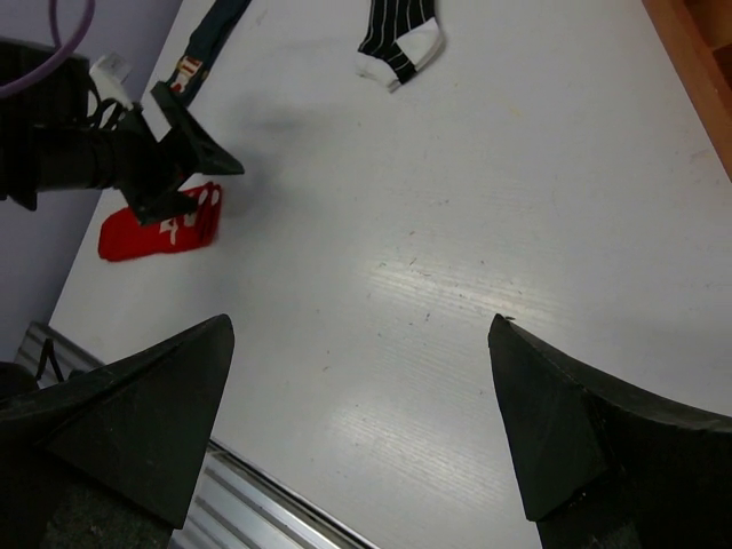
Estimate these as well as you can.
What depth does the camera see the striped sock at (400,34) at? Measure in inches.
18.4 in.
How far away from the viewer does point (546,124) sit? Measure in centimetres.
36.7 cm.
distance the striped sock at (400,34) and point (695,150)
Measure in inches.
11.9 in.
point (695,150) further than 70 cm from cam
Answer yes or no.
No.
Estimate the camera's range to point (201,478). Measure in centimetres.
45.1 cm.
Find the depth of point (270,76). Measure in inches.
22.9 in.
